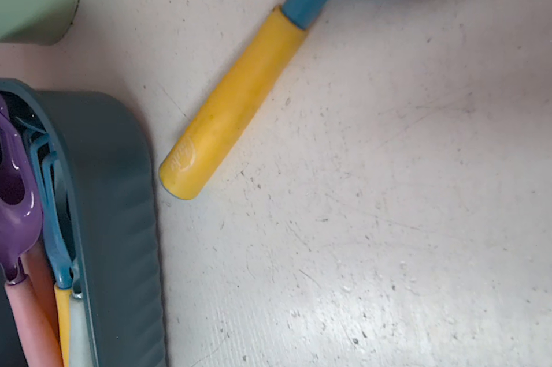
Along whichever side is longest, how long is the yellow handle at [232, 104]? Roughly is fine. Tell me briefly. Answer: close to 0.10 m
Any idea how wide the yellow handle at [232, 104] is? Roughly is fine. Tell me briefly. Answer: About 0.02 m across.
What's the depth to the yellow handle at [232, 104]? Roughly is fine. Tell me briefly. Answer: I'd say 0.18 m.
